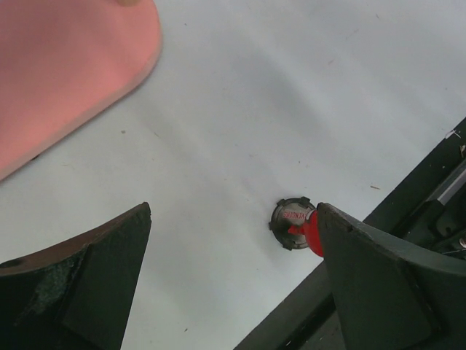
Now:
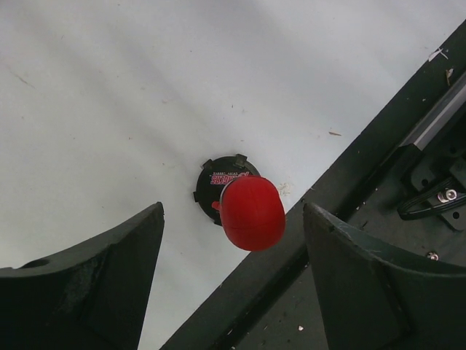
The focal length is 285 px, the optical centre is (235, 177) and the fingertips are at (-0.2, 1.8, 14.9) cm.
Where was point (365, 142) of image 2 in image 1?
[398, 196]
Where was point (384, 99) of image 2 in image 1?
[412, 165]
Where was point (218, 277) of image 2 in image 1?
[283, 293]
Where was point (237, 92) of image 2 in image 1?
[302, 153]
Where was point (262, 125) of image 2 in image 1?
[320, 177]
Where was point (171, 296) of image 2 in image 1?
[245, 305]
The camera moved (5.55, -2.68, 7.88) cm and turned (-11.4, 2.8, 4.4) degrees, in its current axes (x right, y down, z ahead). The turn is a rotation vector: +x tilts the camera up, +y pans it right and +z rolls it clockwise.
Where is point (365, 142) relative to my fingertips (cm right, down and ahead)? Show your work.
Same point in image 1: (398, 196)
Lens distortion: small, but the parallax is too slight for a reliable depth
Estimated depth: about 26.5 cm
Right of the camera = (x - centre x) * depth / focal length = (365 - 235) * 26.5 / 285 = 12.1 cm
Down from the camera = (y - centre y) * depth / focal length = (142 - 177) * 26.5 / 285 = -3.3 cm
From the fingertips = (right, down, depth) - fingertips = (12.1, -3.3, 26.5) - (-0.2, 1.8, 14.9) = (12.3, -5.1, 11.6) cm
Would the fingertips close on that exact spot? no
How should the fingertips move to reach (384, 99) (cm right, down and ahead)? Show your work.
Same point in image 1: (412, 165)
Lens distortion: small, but the parallax is too slight for a reliable depth
Estimated depth: about 25.5 cm
Right of the camera = (x - centre x) * depth / focal length = (384 - 235) * 25.5 / 285 = 13.3 cm
Down from the camera = (y - centre y) * depth / focal length = (99 - 177) * 25.5 / 285 = -7.0 cm
From the fingertips = (right, down, depth) - fingertips = (13.3, -7.0, 25.5) - (-0.2, 1.8, 14.9) = (13.5, -8.8, 10.6) cm
Would the fingertips close on that exact spot? no
